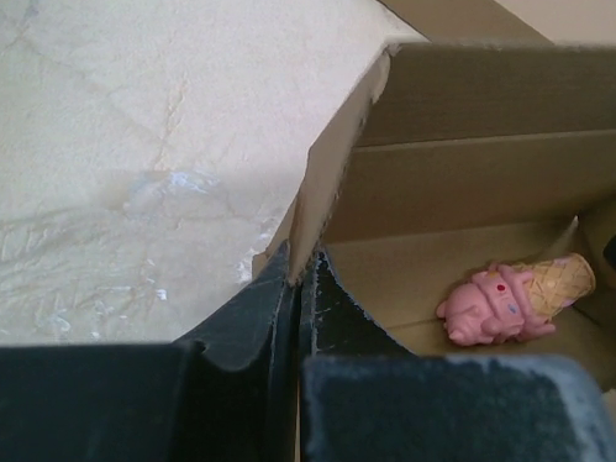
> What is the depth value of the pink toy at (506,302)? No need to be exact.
9 inches
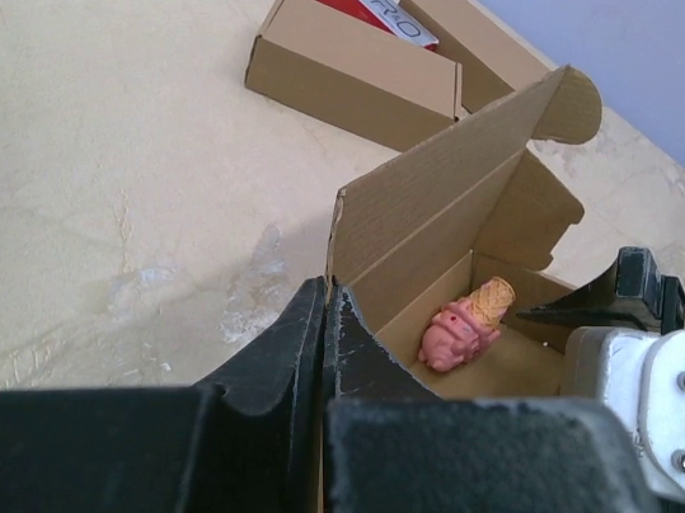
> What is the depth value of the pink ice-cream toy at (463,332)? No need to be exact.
12 inches
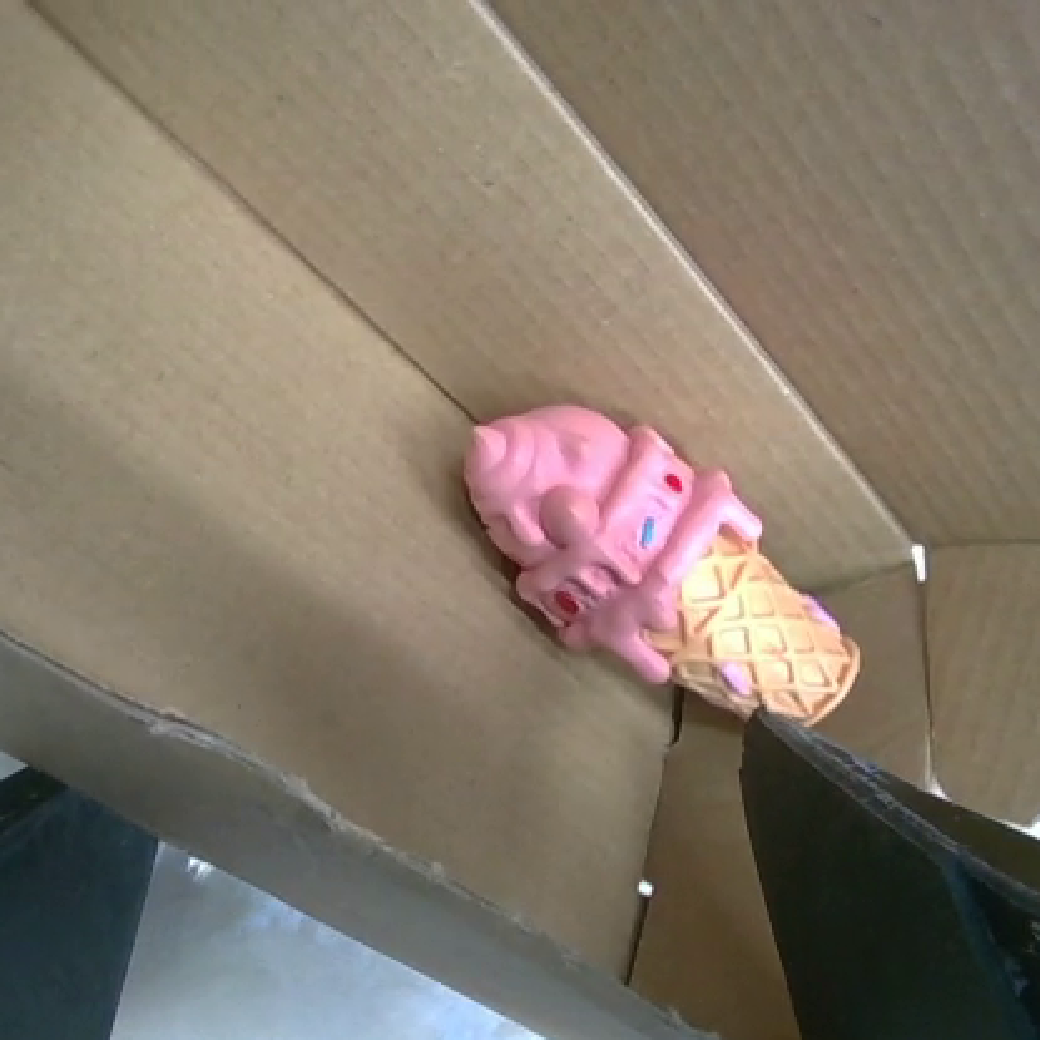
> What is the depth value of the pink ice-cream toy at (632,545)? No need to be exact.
6 inches
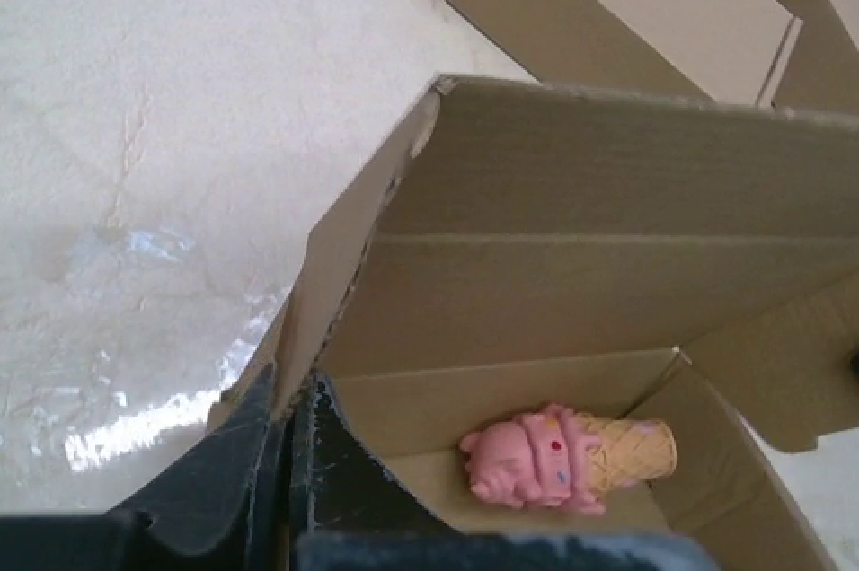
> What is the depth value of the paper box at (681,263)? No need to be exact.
6 inches
